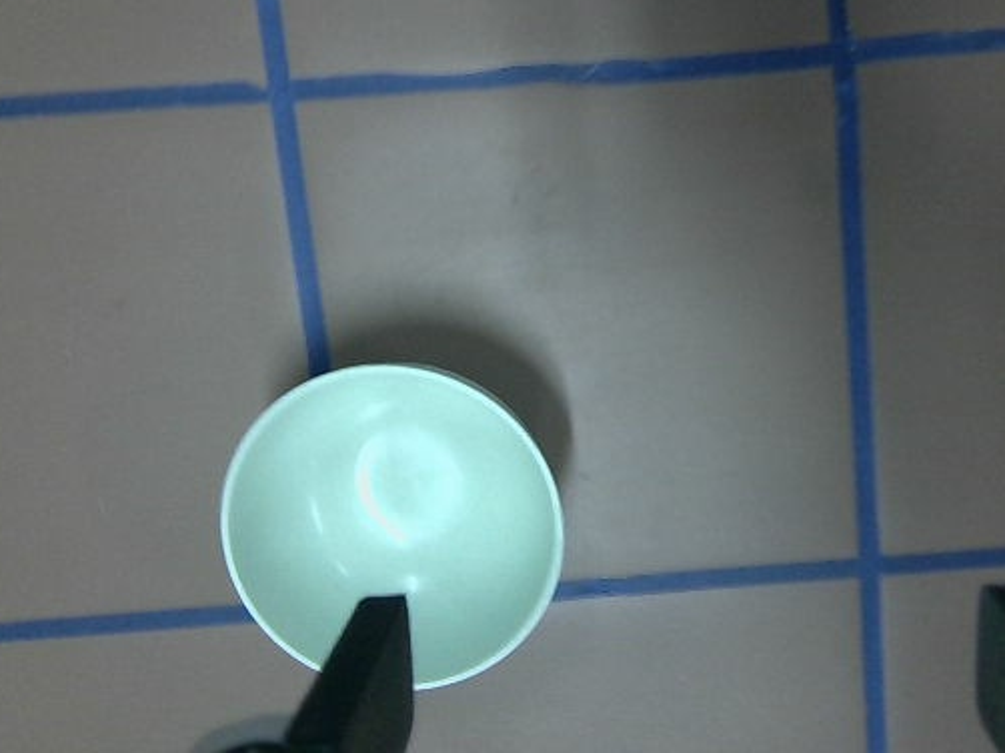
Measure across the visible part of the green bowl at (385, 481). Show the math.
Actual size ~ 13.5 cm
Edges: (225, 489), (561, 554)
Apparent size = sqrt((561 - 225)**2 + (554 - 489)**2) = 342 px
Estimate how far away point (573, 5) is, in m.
0.394
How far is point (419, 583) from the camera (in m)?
0.417
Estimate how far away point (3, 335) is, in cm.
41.1
